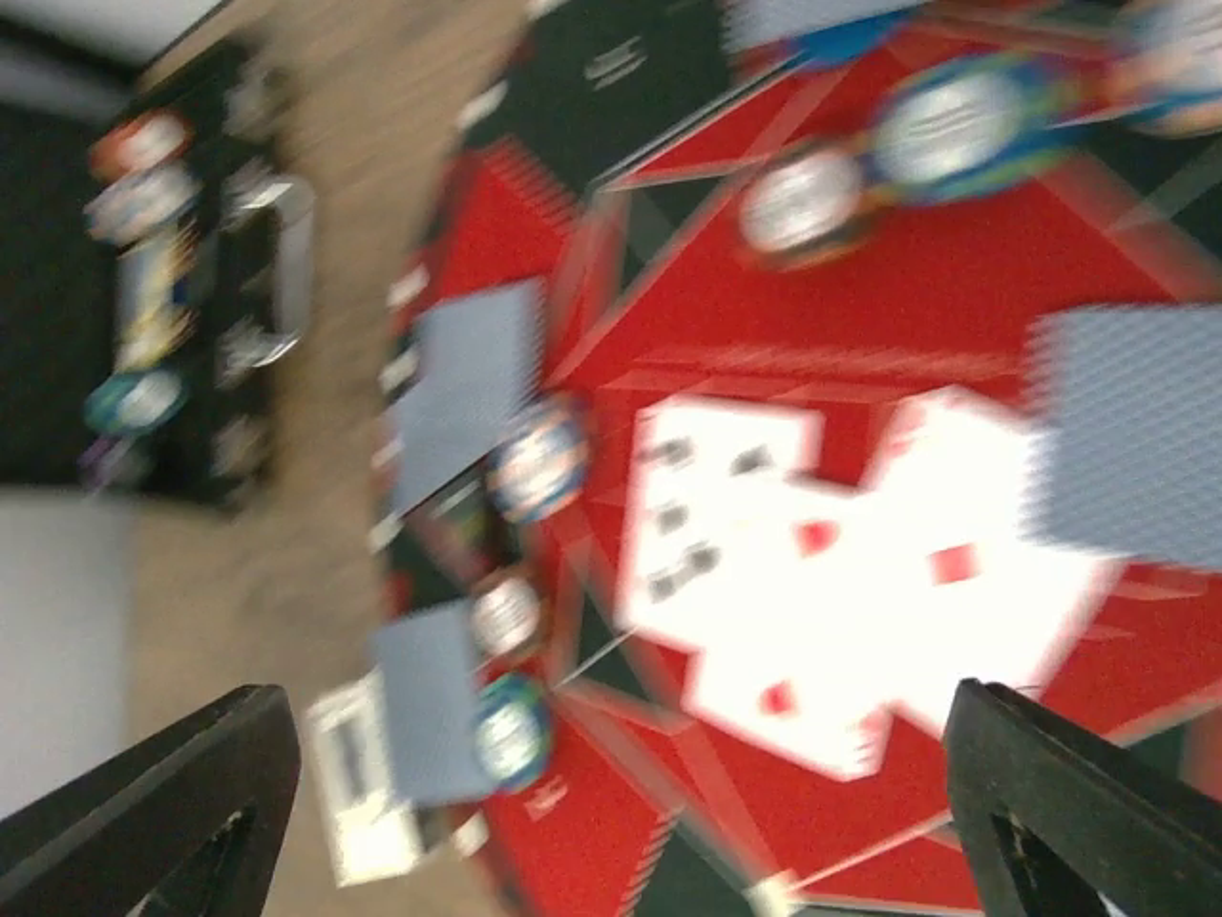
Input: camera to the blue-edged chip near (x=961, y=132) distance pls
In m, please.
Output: roughly 0.205 m
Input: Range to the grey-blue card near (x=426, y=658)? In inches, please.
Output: roughly 13.7 in
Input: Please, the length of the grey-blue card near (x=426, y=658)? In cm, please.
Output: roughly 8.9 cm
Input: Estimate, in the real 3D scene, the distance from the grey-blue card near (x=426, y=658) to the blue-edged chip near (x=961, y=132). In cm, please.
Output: roughly 29.6 cm
